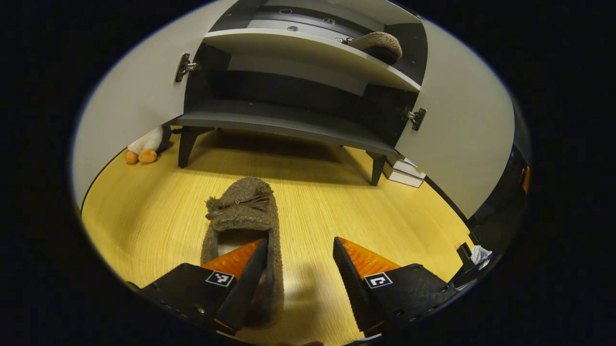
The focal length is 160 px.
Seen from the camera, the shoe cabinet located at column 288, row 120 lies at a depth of 0.253 m.
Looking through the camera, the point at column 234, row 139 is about 0.380 m away.
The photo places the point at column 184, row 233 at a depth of 0.144 m.
